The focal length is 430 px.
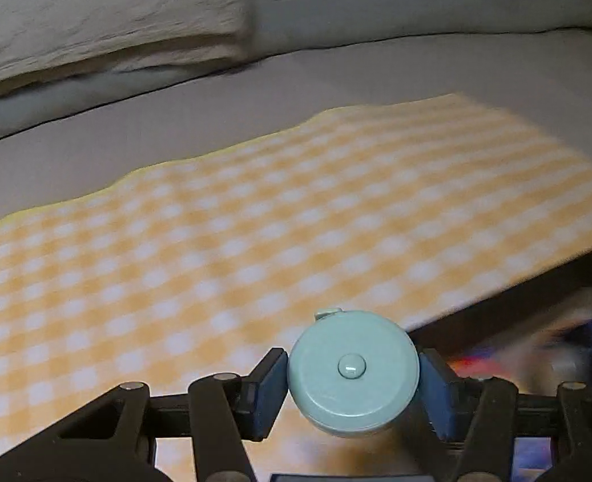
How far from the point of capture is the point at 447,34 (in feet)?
3.148

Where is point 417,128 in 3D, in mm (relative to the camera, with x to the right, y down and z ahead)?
(155, -149, 529)

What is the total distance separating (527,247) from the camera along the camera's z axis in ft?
1.131

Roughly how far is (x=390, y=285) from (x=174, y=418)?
0.254m

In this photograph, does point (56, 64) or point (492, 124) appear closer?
point (492, 124)

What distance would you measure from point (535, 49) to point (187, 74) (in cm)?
82.8

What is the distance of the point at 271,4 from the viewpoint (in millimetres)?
787

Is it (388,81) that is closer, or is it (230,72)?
(388,81)

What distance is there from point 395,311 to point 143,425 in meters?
0.249

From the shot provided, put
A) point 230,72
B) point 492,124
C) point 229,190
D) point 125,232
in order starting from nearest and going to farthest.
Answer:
1. point 125,232
2. point 229,190
3. point 492,124
4. point 230,72

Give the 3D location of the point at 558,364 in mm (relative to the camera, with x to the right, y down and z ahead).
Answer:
(143, 68, 196)

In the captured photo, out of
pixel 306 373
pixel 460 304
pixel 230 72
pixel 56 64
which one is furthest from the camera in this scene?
pixel 230 72

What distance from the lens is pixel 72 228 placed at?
413 millimetres

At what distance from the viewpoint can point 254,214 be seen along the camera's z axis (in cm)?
41.4

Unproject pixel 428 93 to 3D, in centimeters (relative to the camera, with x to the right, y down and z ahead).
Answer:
(21.2, -24.5, 64.8)

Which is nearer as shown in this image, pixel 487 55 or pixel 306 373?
pixel 306 373

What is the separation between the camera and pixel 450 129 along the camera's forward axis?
53.4 centimetres

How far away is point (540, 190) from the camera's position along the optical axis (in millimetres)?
416

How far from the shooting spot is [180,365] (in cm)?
28.5

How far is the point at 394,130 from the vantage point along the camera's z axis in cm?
51.5

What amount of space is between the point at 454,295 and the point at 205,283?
200mm

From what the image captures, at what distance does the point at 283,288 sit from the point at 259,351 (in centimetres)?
6.3

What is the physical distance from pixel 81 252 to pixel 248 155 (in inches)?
8.86
